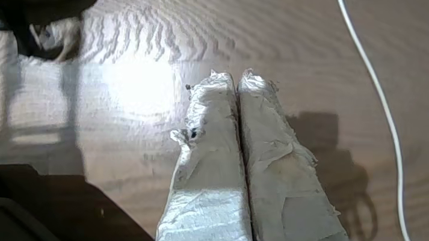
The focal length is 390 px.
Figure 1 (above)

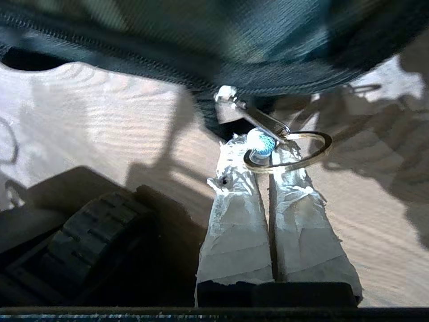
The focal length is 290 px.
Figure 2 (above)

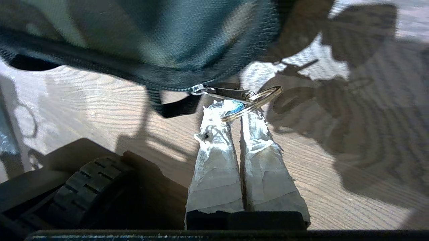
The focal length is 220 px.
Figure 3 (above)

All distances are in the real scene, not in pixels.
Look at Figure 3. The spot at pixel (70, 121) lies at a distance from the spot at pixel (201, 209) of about 449 millimeters.
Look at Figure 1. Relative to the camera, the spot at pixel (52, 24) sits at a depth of 566 millimeters.
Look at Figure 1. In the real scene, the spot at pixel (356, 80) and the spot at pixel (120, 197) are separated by 390 millimeters, point to point.
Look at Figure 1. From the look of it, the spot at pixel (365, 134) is 581 millimeters from the camera.
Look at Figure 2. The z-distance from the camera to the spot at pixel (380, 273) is 282 millimeters.
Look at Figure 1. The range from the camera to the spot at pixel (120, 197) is 584 millimeters.
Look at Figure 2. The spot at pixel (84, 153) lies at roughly 417 millimeters from the camera.
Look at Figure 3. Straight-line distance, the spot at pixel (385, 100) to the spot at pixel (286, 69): 103 millimeters.
